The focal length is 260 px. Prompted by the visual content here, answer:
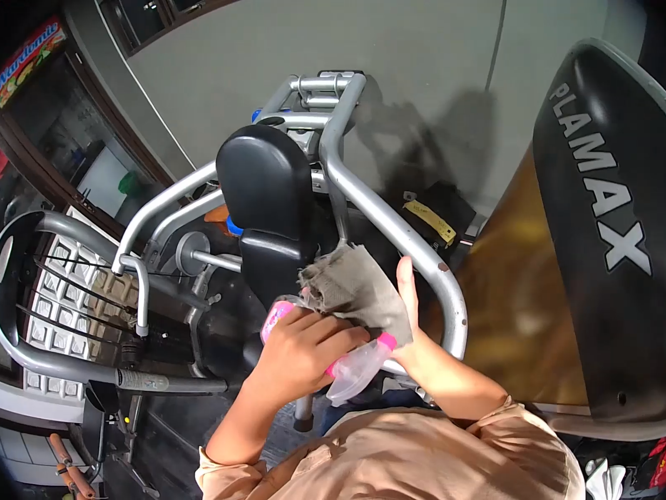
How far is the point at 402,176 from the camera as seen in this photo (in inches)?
52.03

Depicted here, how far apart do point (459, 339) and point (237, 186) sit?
595 mm

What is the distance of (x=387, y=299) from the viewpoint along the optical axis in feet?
0.964

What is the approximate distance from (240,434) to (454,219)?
1.277 m

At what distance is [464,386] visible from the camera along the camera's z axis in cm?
28.9

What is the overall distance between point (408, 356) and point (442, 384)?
0.223ft

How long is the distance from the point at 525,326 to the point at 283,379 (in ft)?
1.305

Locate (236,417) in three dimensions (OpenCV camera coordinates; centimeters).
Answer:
(-12.8, 21.4, 26.3)

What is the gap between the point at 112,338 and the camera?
0.971m

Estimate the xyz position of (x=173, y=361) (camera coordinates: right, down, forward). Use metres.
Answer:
(-0.903, 0.607, 1.128)

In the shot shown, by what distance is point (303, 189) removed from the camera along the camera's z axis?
559 mm

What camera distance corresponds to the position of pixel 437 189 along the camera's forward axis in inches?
46.12

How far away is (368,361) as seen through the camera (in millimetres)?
234

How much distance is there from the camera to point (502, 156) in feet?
2.957

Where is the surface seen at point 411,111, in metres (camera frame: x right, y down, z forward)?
(0.344, -0.622, 0.984)

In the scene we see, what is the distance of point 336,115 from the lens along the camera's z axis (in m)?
0.628
